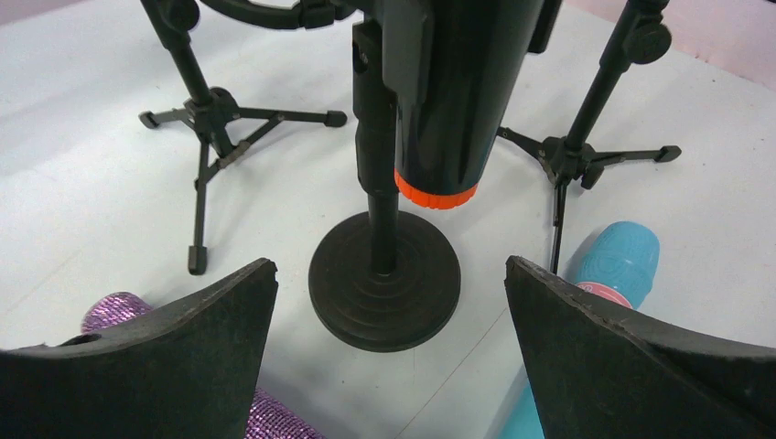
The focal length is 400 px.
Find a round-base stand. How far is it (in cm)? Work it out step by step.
Location: (383, 311)
Opposite edges: (309, 281), (459, 281)
Span in pixels = 459 - 309 = 150 px
Physical span: about 10.7 cm
Distance = focal length * physical span / span in pixels = 400 * 10.7 / 150 = 28.5 cm
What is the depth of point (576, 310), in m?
0.094
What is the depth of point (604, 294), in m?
0.243
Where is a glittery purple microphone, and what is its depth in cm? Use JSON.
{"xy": [273, 421], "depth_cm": 20.8}
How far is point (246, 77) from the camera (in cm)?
43.4
